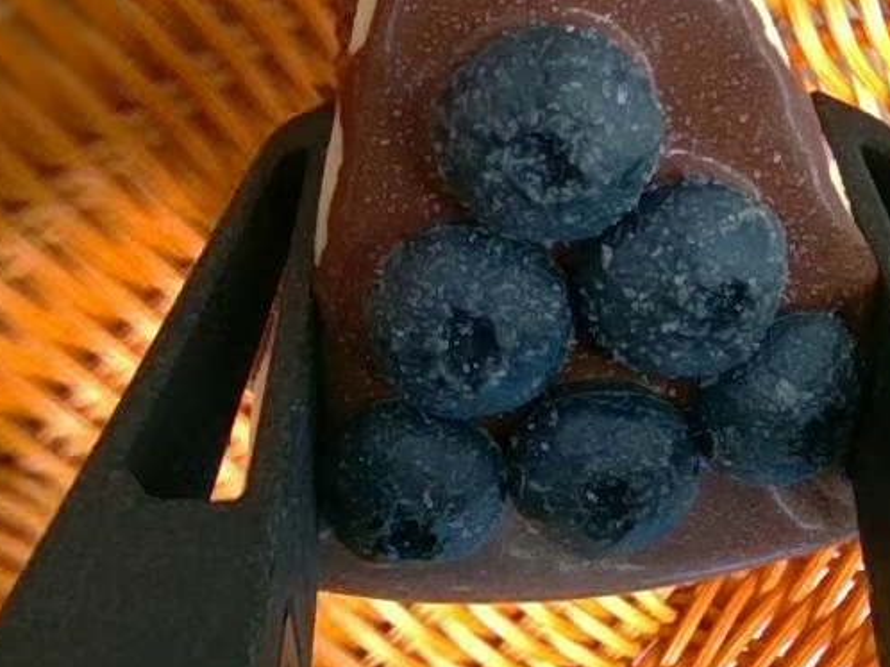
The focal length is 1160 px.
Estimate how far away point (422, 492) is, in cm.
9.0
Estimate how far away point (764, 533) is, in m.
0.099
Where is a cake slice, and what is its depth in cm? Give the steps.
Pixel: (597, 261)
Endpoints: (338, 69), (792, 69)
Size in pixels = 792 − 338 = 454 px
Real size ≈ 3.5 cm
Distance from the camera = focal length × real size ÷ size in pixels = 1160 × 3.5 ÷ 454 = 8.9 cm
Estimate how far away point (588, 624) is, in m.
0.213
